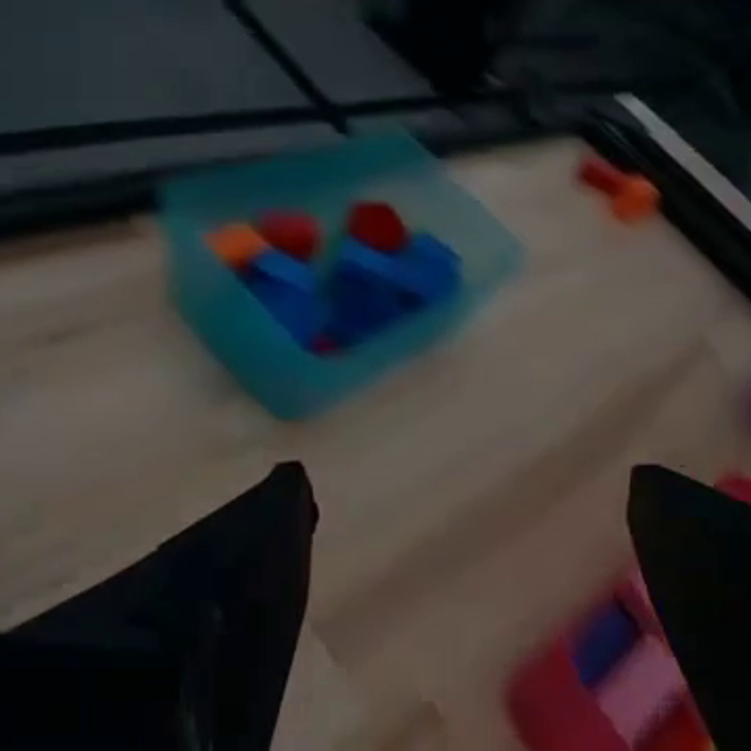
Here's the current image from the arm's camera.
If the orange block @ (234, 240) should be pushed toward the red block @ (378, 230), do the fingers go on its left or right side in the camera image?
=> left
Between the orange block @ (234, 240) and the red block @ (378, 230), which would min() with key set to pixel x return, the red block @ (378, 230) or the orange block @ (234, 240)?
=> the orange block
